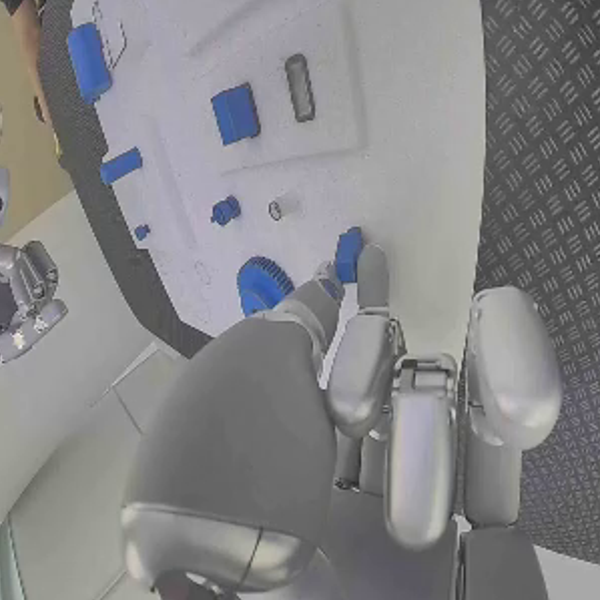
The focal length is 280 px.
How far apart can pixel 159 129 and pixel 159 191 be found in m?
0.045

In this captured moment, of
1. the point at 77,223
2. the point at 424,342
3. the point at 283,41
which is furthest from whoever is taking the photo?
the point at 77,223

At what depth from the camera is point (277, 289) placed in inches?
7.31

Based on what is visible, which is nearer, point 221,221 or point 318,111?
point 318,111

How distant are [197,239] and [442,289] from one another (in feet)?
0.687

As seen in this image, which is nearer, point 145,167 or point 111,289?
point 145,167

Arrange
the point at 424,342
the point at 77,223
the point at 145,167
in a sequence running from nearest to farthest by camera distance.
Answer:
the point at 424,342 < the point at 145,167 < the point at 77,223

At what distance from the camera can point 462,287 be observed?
0.379ft

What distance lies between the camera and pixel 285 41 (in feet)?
0.342

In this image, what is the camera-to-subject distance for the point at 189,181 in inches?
8.03

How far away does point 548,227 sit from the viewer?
83 mm

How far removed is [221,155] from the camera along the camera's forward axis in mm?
165

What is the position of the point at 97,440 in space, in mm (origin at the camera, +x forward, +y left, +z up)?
(1072, 1038, -539)

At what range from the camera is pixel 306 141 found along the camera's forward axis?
4.88 inches

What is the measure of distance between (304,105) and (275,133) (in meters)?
0.023

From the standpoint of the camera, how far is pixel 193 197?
0.697 feet

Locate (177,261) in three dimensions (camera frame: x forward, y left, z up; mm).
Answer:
(296, 142, 37)

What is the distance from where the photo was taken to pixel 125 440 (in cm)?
106.3

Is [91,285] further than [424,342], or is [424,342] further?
[91,285]

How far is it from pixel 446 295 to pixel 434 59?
0.086 metres

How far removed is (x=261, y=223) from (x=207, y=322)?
189 millimetres

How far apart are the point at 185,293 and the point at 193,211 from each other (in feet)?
0.440

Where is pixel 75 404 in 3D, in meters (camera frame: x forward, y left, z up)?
(1.098, 1.193, -0.405)
